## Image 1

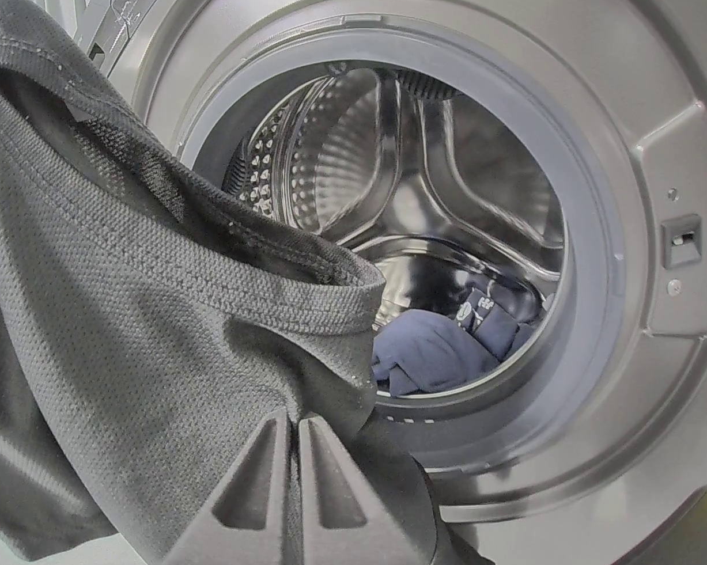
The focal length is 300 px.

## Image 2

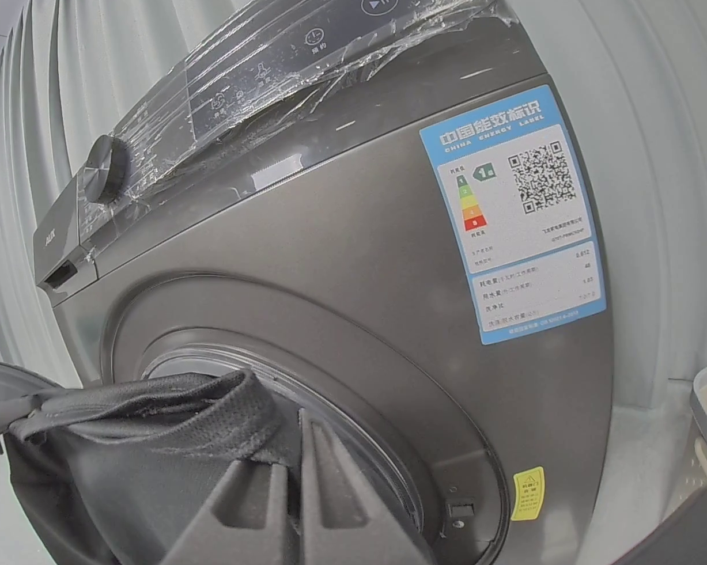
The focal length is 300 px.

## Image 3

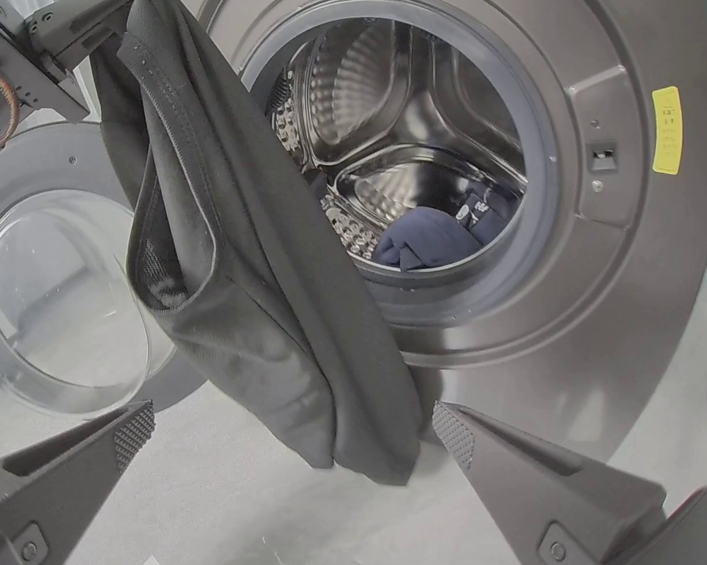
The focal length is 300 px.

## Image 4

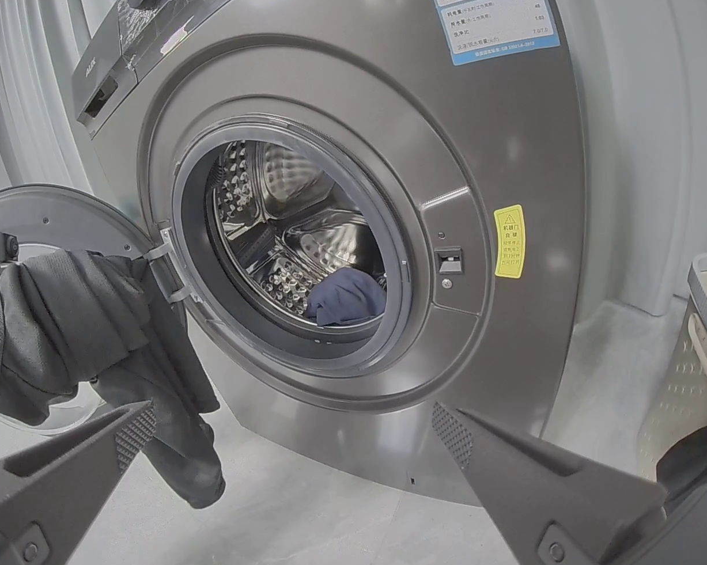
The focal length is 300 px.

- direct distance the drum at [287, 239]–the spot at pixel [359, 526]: 24 inches
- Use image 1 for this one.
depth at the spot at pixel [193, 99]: 7 inches
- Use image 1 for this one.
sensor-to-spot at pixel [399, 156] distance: 16 inches
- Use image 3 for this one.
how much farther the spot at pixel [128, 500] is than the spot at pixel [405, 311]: 6 inches
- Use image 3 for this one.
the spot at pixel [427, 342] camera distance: 14 inches
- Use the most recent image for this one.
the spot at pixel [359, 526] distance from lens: 18 inches
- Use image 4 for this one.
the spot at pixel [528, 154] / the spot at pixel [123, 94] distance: 17 inches
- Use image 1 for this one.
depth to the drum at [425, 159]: 15 inches
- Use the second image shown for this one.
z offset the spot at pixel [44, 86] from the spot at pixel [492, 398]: 22 inches
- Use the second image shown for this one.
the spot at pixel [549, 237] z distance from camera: 5 inches
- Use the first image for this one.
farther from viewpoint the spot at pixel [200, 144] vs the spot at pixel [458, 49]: the spot at pixel [200, 144]
